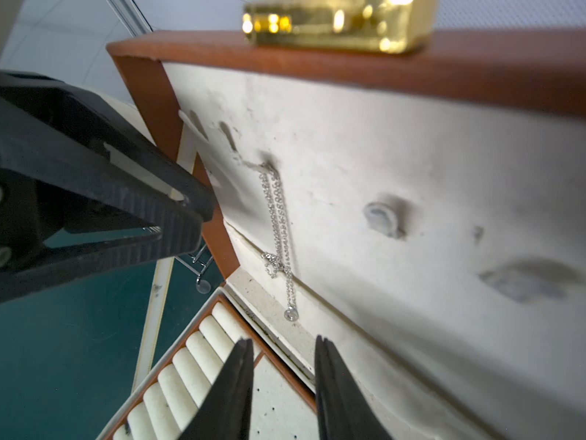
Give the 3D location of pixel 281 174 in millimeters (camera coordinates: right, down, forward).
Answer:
(-5, -17, 96)

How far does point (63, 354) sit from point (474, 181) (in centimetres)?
44.5

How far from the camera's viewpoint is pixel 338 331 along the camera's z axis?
0.459 ft

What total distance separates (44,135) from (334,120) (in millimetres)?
91

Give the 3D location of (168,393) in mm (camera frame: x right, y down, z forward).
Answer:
(-96, 124, 185)

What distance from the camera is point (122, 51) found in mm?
100

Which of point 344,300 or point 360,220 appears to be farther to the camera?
point 344,300

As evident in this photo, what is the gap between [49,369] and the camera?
29.4 cm

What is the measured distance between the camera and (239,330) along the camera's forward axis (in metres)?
0.195

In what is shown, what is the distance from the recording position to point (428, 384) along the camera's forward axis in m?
0.109

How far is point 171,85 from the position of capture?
0.399ft

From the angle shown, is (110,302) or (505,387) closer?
(505,387)

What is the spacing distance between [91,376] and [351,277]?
1.118ft

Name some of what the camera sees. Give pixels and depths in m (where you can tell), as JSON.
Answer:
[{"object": "chain", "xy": [278, 228]}, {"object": "small hook", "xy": [266, 165], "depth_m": 0.100}, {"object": "lid", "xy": [490, 72]}]

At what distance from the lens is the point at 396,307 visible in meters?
0.094

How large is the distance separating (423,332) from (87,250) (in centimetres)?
12.4

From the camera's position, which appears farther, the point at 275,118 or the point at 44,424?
the point at 44,424

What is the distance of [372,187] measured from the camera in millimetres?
70
